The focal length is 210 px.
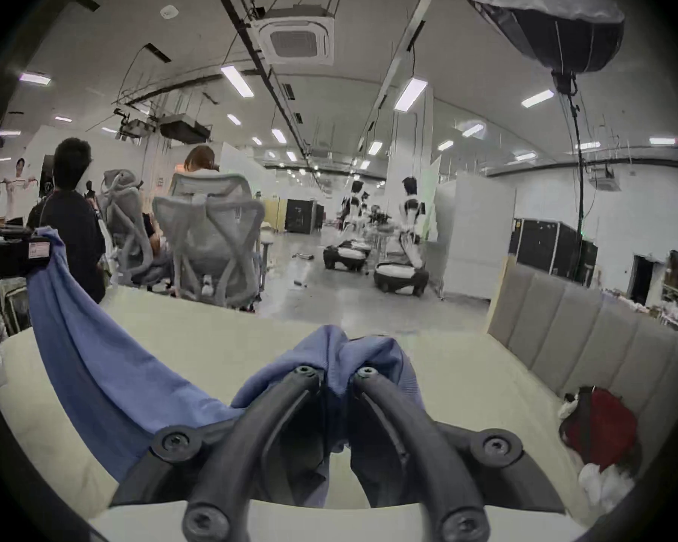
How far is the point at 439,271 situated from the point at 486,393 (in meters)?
2.603

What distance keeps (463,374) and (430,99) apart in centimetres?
663.3

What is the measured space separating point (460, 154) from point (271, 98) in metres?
6.211

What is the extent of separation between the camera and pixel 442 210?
9.461 ft

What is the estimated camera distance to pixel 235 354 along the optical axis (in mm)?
550

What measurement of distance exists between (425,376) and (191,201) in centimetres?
100.7

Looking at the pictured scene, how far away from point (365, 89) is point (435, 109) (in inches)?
84.03

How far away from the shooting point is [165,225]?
2.362 feet

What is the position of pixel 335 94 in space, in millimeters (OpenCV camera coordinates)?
(-104, -5213, 4943)

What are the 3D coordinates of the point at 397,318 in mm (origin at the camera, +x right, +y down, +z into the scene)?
(565, 459, 1986)

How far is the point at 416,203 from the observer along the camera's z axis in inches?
94.43

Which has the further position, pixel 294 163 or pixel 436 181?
pixel 294 163

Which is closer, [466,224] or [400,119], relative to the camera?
[466,224]

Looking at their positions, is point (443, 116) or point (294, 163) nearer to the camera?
point (443, 116)

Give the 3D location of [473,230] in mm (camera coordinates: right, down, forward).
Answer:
(1787, -531, 2455)

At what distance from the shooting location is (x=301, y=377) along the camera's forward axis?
0.280 ft

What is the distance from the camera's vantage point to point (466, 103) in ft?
13.551

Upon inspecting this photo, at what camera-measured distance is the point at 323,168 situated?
7233mm

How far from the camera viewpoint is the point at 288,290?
93.00 inches

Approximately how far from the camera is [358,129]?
638.5 centimetres

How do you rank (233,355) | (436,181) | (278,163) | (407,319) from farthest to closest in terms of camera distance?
(278,163) → (436,181) → (407,319) → (233,355)

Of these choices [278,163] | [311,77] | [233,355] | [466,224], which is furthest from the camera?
[278,163]

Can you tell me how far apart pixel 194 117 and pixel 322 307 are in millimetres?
7126
